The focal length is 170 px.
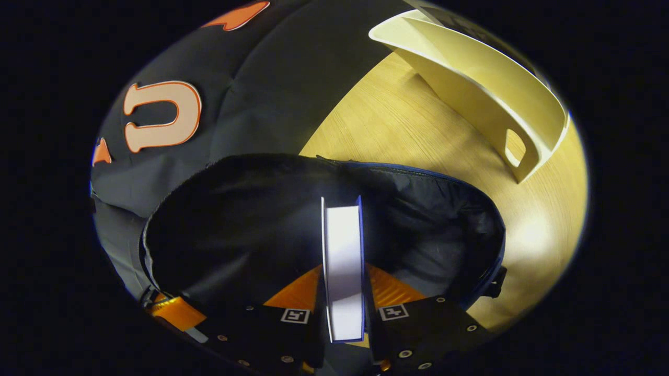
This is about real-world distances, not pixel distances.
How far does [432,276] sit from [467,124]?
0.864 ft

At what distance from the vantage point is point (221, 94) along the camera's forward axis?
261 mm

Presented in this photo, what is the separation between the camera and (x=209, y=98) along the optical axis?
250 millimetres

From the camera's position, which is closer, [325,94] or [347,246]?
[347,246]

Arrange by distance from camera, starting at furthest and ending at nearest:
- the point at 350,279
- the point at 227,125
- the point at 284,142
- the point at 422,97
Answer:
the point at 284,142
the point at 227,125
the point at 422,97
the point at 350,279

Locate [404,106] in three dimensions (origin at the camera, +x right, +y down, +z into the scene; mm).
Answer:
(139, -195, 278)

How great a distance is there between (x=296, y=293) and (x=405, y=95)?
39.3 cm

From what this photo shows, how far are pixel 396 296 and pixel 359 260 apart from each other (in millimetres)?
49

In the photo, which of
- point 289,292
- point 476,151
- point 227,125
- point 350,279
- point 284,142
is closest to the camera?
point 289,292

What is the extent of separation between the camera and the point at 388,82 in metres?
0.308

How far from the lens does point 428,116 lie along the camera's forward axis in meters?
0.240

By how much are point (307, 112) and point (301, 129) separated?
0.064 m

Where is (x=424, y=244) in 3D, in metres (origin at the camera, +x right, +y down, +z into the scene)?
(0.122, 0.082, 0.199)

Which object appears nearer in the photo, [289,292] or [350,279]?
[289,292]

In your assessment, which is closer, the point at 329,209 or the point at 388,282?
the point at 388,282

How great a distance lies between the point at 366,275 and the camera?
4.54 inches

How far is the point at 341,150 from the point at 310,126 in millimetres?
171

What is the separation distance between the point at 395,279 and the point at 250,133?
0.491m

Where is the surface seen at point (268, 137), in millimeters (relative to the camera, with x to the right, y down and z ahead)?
(-199, -184, 452)

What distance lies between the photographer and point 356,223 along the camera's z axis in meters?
0.135

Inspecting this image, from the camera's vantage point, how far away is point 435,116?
9.00 inches

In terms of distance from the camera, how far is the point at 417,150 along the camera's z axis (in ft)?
0.851

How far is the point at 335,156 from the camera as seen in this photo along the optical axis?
0.436 m
